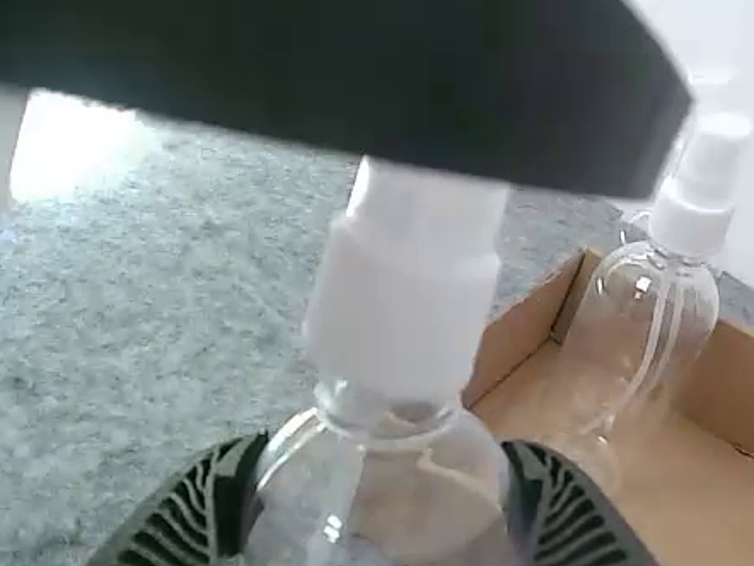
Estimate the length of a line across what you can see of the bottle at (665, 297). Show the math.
Real size ≈ 4.1 cm
Endpoints: (603, 260), (714, 327)
Apparent size = √((714 − 603)² + (327 − 260)²) = 130 px
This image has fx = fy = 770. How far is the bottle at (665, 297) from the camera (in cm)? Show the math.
Distance = focal length × real size ÷ apparent size = 770 × 4.1 ÷ 130 = 24.3 cm
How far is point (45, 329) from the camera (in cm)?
30.2
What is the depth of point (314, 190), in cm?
43.5
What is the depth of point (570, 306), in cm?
35.1
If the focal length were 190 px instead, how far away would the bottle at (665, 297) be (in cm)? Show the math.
Distance = focal length × real size ÷ apparent size = 190 × 4.1 ÷ 130 = 6.0 cm
